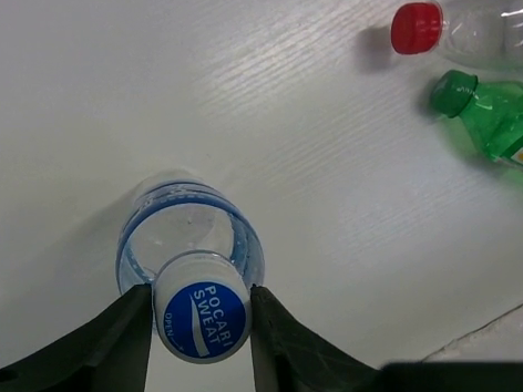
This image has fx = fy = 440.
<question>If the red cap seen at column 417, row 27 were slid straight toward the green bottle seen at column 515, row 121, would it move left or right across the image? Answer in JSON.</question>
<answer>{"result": "right"}</answer>
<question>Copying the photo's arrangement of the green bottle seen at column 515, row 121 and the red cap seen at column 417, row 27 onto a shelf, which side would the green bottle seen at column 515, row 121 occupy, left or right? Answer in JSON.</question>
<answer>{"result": "right"}</answer>
